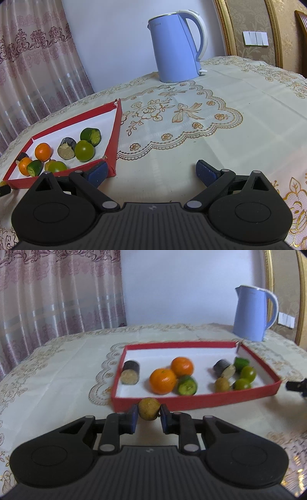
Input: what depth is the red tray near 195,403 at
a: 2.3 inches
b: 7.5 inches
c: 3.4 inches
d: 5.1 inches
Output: b
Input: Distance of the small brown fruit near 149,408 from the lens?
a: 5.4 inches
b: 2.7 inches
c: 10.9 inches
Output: a
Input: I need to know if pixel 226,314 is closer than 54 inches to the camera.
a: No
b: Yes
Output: b
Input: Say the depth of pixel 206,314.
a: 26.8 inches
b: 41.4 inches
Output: b
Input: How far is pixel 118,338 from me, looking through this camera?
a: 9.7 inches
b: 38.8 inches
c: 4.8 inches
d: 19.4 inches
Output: d
